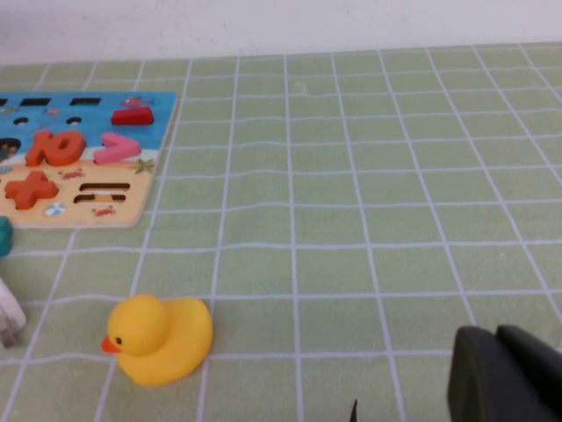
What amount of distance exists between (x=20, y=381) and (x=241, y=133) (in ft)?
0.87

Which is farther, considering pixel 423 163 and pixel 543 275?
pixel 423 163

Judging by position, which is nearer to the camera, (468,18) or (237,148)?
(237,148)

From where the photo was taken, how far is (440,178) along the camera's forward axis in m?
0.43

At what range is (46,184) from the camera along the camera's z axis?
403 mm

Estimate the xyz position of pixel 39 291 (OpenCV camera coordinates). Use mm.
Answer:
(-152, 48, 347)

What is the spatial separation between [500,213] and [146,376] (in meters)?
0.28

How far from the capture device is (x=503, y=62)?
22.05 inches

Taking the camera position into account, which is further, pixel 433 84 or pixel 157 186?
pixel 433 84

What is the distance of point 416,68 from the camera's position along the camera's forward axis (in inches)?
21.75

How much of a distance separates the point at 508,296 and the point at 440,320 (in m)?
0.05

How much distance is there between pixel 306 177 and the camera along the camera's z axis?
16.82 inches

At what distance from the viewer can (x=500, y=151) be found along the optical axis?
0.45 meters

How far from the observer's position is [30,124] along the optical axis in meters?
0.47

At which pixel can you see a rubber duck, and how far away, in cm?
[159,338], 27.9 cm

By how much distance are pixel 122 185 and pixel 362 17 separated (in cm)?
31.2

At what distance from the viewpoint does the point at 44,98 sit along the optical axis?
1.684 ft

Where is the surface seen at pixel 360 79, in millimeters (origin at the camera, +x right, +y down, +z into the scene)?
(87, -139, 537)
